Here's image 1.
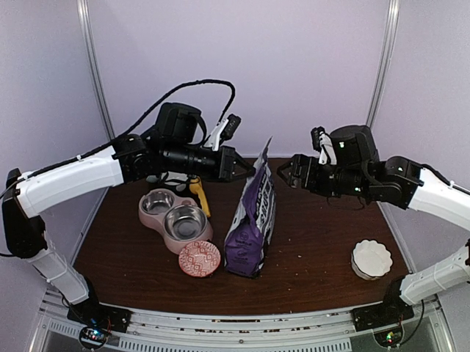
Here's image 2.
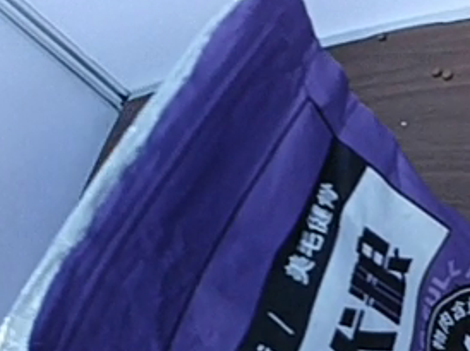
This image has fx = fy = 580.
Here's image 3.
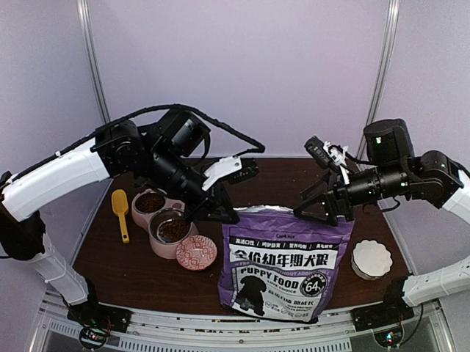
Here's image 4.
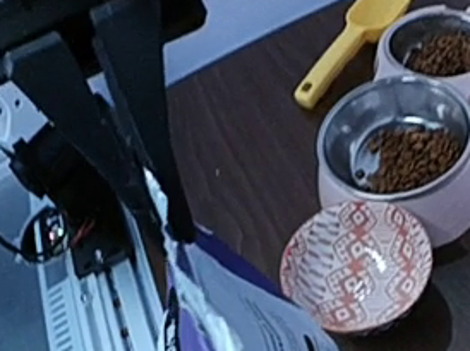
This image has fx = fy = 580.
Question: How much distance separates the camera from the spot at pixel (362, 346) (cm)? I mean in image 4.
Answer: 43.5 centimetres

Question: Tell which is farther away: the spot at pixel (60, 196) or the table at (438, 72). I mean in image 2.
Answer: the spot at pixel (60, 196)

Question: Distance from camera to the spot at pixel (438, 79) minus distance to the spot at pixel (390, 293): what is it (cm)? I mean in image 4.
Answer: 8.0 centimetres

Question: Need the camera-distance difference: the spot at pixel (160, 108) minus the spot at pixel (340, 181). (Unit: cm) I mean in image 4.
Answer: -32.6 centimetres

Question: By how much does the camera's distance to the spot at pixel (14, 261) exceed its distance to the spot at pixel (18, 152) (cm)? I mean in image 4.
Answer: 11.9 centimetres

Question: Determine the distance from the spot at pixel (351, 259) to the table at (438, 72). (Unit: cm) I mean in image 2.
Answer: 40.4 centimetres

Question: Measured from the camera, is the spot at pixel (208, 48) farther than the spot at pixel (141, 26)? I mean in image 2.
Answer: nope

